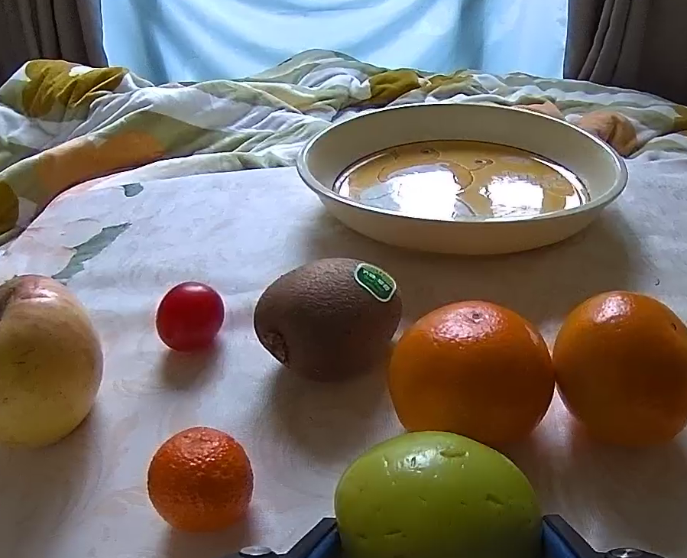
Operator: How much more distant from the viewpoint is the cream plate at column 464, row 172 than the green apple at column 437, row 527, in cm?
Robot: 26.0 centimetres.
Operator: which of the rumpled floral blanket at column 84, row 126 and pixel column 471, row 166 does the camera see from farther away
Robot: The rumpled floral blanket at column 84, row 126.
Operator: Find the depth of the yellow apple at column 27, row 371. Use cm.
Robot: 18.7 centimetres.
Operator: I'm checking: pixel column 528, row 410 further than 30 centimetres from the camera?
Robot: Nope.
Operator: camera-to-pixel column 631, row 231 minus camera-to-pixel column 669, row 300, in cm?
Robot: 5.5 centimetres.
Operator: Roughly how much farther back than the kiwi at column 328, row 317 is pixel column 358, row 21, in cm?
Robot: 125.4 centimetres.
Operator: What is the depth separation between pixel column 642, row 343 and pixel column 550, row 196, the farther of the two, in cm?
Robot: 17.1 centimetres.
